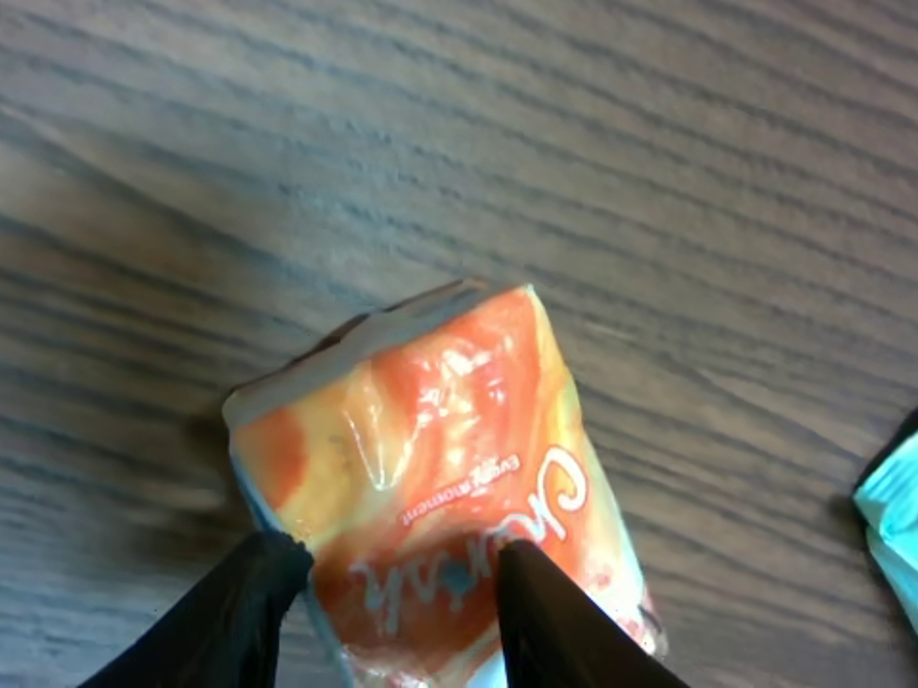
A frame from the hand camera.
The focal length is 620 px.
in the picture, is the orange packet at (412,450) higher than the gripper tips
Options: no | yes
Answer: yes
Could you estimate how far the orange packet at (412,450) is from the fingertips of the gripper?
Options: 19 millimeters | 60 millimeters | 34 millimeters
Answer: 19 millimeters
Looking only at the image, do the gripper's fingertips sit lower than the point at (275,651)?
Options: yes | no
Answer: no
